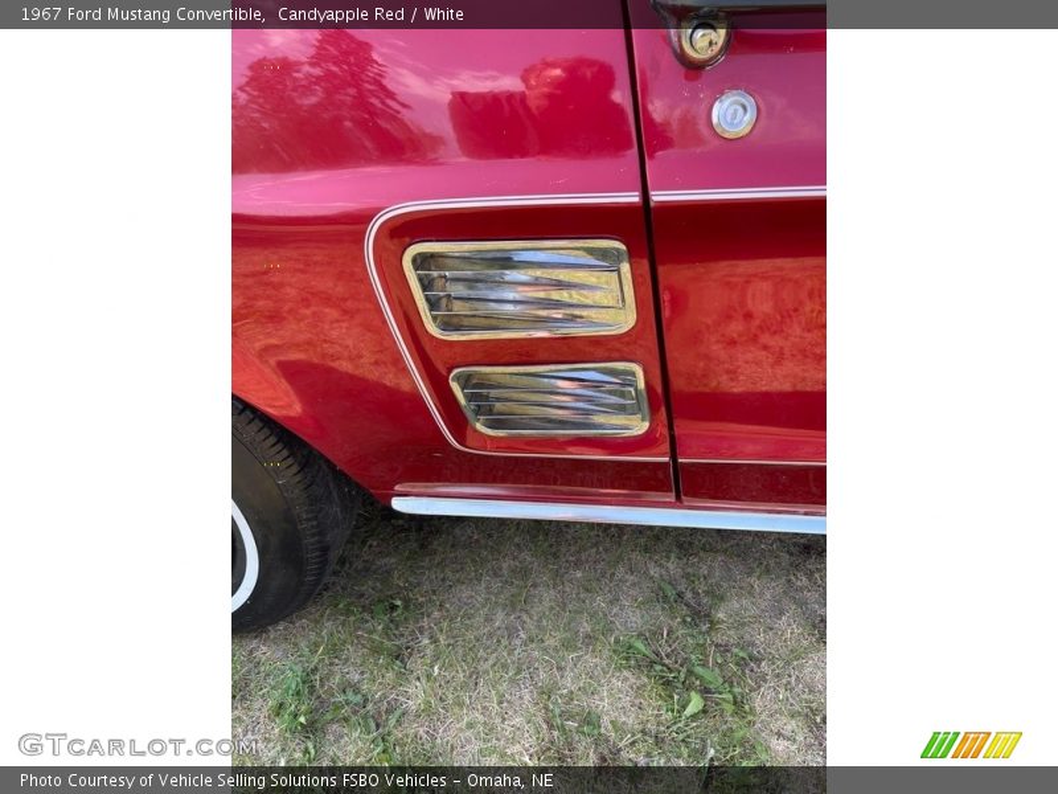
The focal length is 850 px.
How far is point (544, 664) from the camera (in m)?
1.027
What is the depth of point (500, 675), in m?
1.021
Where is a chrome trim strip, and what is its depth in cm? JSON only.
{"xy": [611, 512], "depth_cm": 90.0}
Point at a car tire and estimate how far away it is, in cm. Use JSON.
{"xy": [279, 519], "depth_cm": 93.7}
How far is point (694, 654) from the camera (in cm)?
102.9
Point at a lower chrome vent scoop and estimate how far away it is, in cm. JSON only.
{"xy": [553, 400], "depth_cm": 82.0}
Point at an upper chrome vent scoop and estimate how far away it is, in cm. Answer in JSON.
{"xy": [523, 287], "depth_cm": 74.5}
